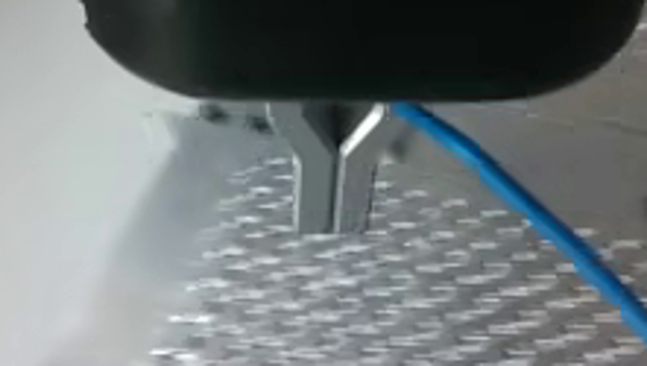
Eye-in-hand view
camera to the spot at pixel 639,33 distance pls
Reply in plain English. Approximately 494 mm.
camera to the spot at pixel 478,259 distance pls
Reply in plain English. Approximately 426 mm.
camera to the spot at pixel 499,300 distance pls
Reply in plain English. Approximately 412 mm.
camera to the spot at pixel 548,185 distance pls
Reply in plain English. Approximately 444 mm.
